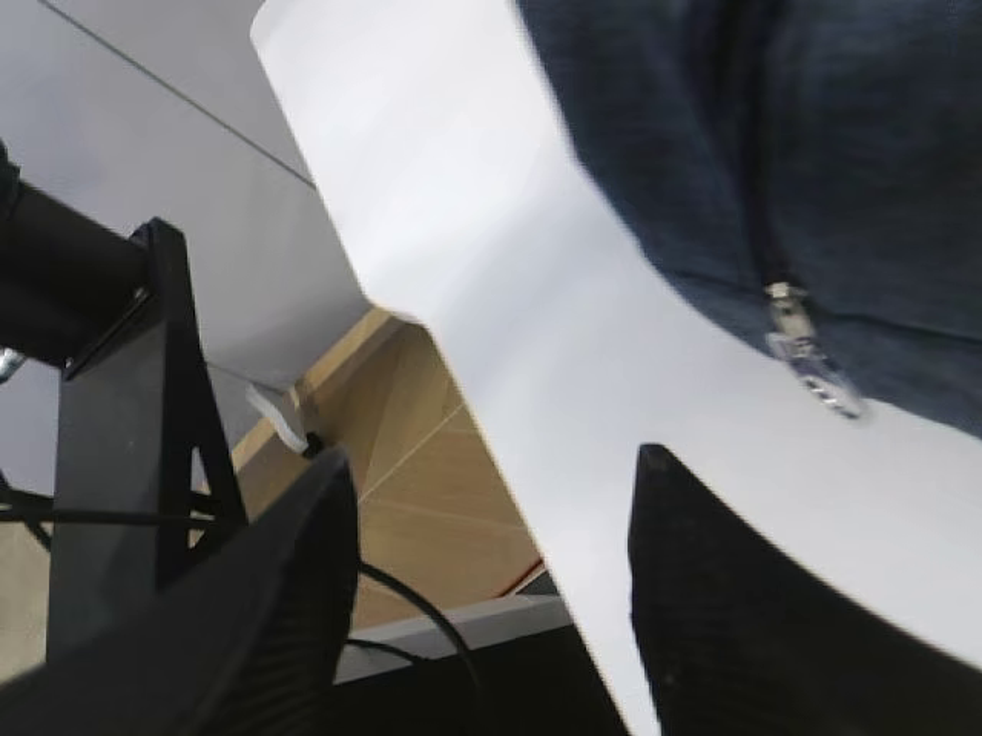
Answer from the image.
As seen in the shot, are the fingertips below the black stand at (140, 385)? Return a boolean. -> true
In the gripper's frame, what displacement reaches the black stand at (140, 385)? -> left 21.7cm; down 15.5cm; forward 33.7cm
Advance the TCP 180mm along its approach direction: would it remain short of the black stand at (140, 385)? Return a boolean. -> true
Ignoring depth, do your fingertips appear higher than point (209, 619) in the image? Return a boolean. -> true
